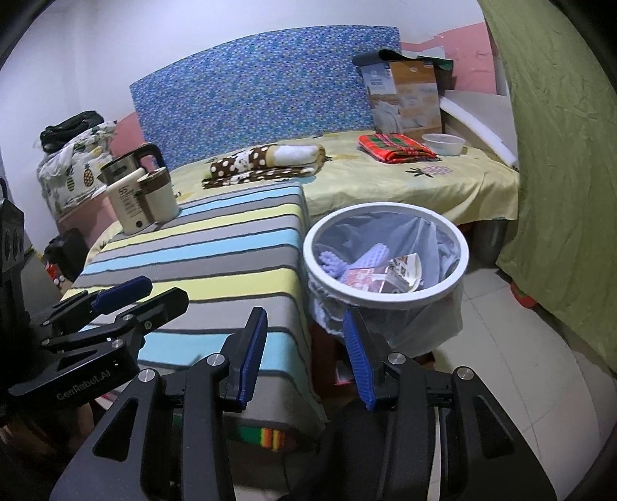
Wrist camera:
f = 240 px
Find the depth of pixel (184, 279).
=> 339 mm
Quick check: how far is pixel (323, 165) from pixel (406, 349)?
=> 818 mm
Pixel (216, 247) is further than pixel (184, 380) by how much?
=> 330 mm
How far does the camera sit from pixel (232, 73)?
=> 1164 mm
